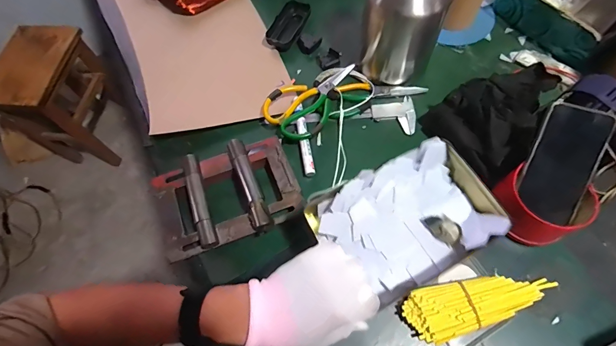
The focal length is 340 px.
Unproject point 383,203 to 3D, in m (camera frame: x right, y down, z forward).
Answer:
(0.094, 0.038, 0.421)

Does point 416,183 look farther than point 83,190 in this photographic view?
No

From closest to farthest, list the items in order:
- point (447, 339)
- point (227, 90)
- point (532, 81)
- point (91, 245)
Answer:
point (447, 339)
point (532, 81)
point (227, 90)
point (91, 245)

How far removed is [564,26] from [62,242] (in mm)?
1692

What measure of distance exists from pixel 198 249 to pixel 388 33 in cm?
42.2

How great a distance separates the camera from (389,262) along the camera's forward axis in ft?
1.32

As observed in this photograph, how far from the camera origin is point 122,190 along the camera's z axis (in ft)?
4.68

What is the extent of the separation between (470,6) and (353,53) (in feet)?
0.71

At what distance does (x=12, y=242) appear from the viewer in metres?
1.33

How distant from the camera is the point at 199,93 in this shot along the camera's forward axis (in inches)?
26.94

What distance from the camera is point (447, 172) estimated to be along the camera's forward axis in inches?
17.84

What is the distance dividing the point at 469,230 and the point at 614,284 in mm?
219

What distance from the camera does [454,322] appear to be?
1.334ft

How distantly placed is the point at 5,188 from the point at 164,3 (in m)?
1.31

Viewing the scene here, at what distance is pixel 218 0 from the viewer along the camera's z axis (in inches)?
27.93

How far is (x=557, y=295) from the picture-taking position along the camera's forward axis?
0.44m

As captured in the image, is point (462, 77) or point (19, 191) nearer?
point (462, 77)

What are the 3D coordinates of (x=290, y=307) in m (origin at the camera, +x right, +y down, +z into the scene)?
(-0.018, 0.136, 0.339)

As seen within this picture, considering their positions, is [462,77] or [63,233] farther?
[63,233]

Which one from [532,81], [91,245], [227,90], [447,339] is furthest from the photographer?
[91,245]

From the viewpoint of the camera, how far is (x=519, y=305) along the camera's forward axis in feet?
1.37

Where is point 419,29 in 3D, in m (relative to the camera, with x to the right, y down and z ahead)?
(0.163, -0.209, 0.490)

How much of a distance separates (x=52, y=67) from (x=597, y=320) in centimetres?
153.1
